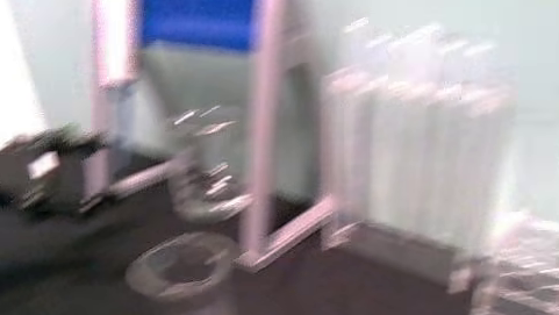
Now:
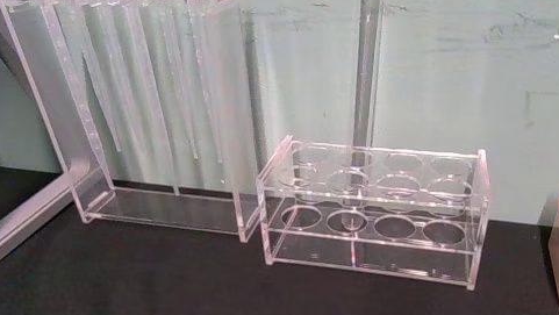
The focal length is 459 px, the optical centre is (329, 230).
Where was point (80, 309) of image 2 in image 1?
[330, 314]
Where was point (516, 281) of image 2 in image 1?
out of view
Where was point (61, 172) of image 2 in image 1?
[316, 201]
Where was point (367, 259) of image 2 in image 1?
out of view
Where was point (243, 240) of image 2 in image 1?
[458, 290]
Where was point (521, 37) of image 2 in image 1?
out of view
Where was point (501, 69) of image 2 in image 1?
out of view
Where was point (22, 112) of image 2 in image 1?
[299, 153]
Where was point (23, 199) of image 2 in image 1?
[286, 218]
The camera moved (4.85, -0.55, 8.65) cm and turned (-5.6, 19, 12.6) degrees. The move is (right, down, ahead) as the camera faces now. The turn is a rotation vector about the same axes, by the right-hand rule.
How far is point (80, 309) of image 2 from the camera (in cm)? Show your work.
Same point in image 1: (330, 314)
Lens distortion: small
Without the rotation = (330, 314) rotated by (5.6, -19, -12.6) degrees = (189, 286)
Disparity in x = 189 − 80 = 109 px
Pixels from centre = 189 − 329 = -140 px
Depth = (focal length × move right − pixels from centre × move ahead) ÷ disparity = (459 × 4.85 − (-140) × 8.65) ÷ 109 = (2226.15 − (-1211)) ÷ 109 = 3437.15 ÷ 109 = 31.5 cm
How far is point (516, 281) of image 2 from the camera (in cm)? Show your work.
Same point in image 1: out of view, so can't triangulate
Depth by eye ≈ 32.7 cm
